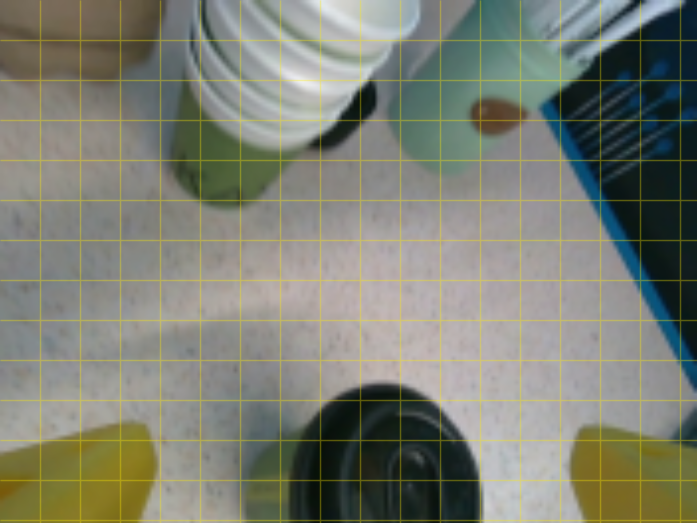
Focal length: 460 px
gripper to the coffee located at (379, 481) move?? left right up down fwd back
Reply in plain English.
The coffee located at (379, 481) is 0.007 m to the right, 0.073 m down and 0.051 m forward.
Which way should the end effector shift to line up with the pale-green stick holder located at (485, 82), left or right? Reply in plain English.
Right, that's it.
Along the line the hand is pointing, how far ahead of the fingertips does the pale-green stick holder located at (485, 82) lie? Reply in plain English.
Looks like 0.345 m.
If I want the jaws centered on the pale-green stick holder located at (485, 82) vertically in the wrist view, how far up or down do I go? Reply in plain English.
Target offset 0.048 m up.
